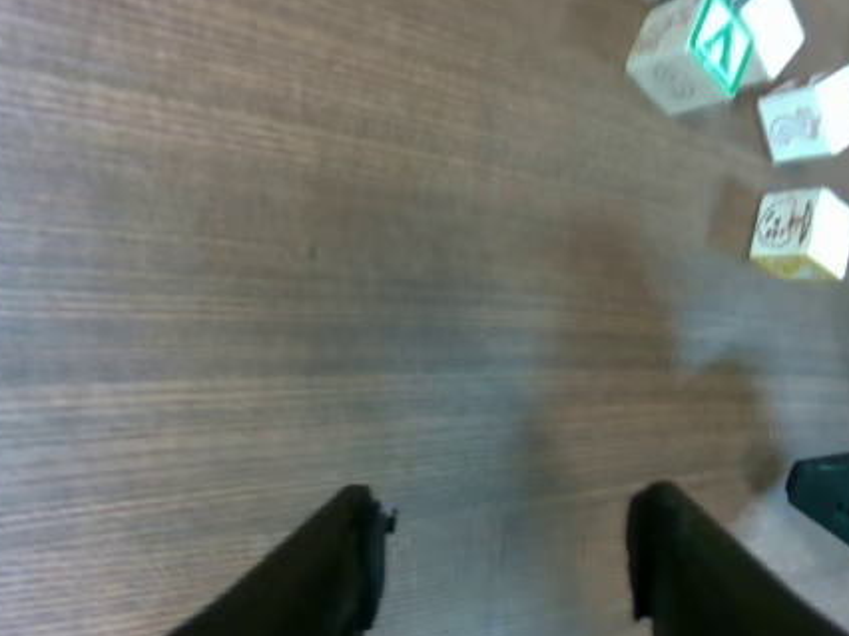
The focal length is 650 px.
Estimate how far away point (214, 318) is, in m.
0.164
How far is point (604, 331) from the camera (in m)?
0.242
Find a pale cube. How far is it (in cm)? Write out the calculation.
Pixel: (802, 240)
Opposite edges: (796, 278), (811, 189)
Apparent size = √((811 − 796)² + (278 − 189)²) = 90 px
Physical size ≈ 3.9 cm
Depth = focal length × physical size ÷ apparent size = 650 × 3.9 ÷ 90 = 28.2 cm
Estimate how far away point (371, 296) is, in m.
0.189
